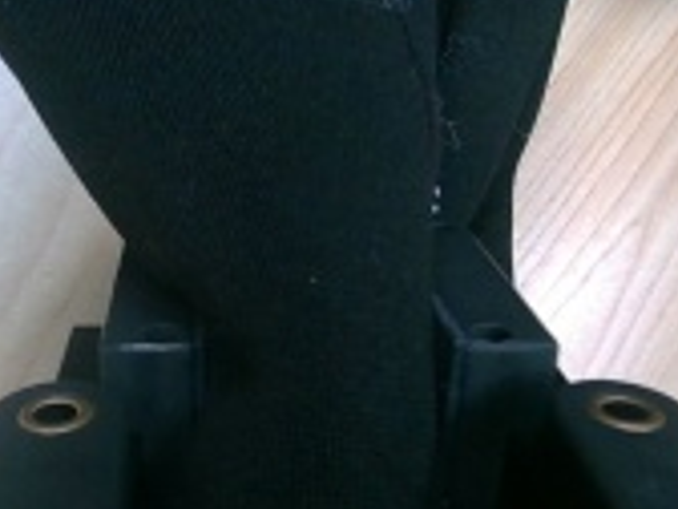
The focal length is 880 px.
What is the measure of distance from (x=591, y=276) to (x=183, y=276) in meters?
0.144

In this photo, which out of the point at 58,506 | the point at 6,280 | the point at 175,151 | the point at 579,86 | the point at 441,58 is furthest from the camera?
the point at 579,86

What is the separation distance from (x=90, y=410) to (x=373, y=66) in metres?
0.045

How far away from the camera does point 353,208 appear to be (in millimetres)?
90

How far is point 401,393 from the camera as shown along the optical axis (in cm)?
8.8

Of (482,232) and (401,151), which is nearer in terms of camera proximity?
(401,151)

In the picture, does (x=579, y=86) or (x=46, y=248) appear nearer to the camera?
(x=46, y=248)

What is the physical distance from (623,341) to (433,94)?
0.129 metres

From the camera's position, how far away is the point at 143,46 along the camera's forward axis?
0.290ft

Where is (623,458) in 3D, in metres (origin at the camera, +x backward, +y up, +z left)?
(-0.074, -0.017, -0.023)

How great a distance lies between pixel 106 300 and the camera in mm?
178

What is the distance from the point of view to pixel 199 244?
91 millimetres

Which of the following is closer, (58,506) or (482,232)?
(58,506)

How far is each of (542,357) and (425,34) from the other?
0.039 metres

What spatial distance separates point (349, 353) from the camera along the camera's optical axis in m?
0.088

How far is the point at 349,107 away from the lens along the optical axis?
91 millimetres

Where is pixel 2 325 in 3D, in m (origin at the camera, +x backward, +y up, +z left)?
(-0.170, -0.014, 0.068)

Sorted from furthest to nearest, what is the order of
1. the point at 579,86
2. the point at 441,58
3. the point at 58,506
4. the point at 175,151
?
1. the point at 579,86
2. the point at 441,58
3. the point at 175,151
4. the point at 58,506

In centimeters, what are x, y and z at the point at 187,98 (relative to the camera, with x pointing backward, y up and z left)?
(-8.9, 1.6, 1.6)

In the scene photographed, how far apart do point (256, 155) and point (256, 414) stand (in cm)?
2.6

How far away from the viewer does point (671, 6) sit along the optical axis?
0.246m

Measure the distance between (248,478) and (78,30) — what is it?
0.049 m

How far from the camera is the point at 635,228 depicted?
22.3cm
